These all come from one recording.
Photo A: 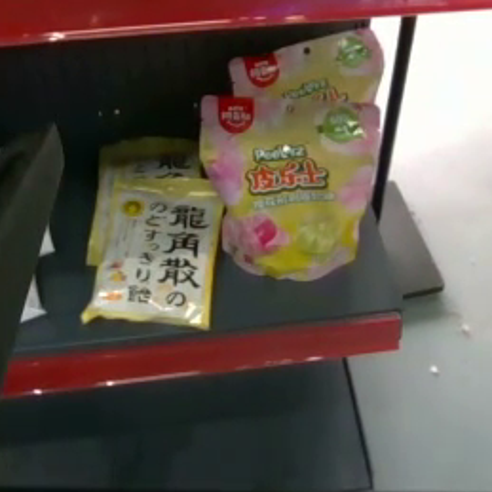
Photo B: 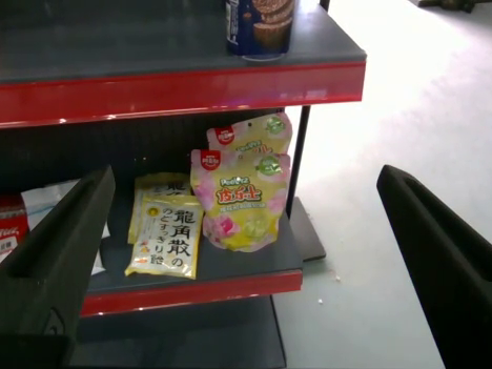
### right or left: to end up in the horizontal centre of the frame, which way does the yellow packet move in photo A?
Right

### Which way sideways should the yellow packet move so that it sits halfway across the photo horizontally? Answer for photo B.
Right

